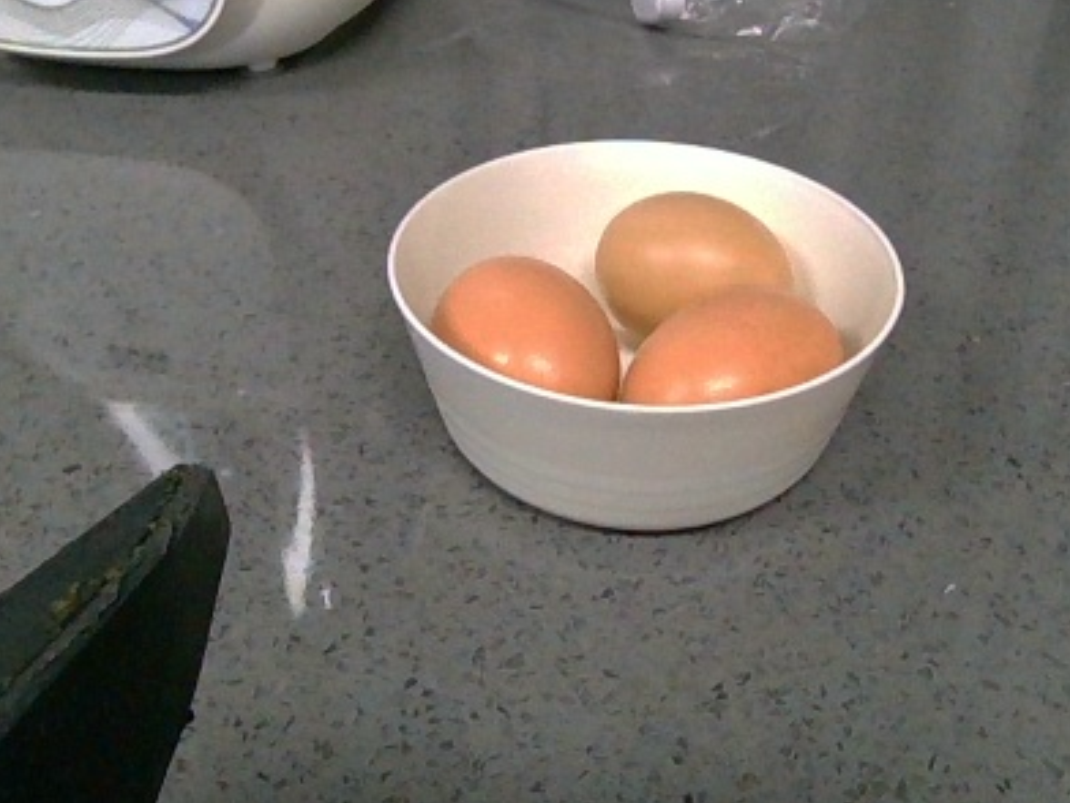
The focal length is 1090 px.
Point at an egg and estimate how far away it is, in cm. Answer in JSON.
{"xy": [511, 312], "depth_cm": 24.1}
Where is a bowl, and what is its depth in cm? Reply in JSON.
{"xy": [596, 462], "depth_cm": 21.8}
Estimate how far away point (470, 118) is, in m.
0.432
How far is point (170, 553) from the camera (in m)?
0.088
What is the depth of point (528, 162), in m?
0.290
